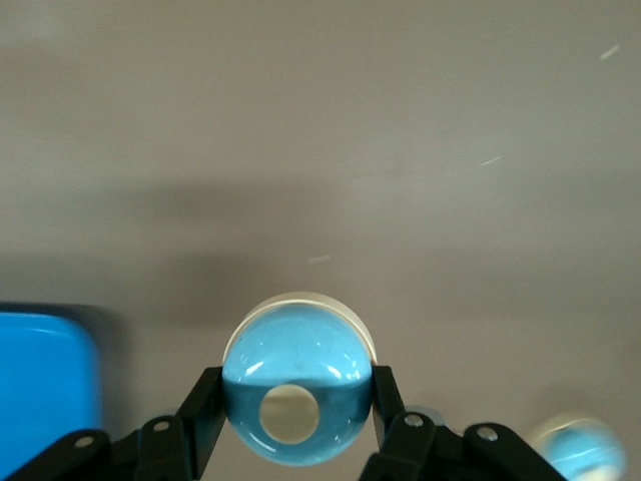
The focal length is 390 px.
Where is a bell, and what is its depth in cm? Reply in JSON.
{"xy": [297, 372], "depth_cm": 13.1}
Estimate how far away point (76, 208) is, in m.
0.325
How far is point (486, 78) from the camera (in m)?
0.317
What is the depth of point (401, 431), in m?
0.108
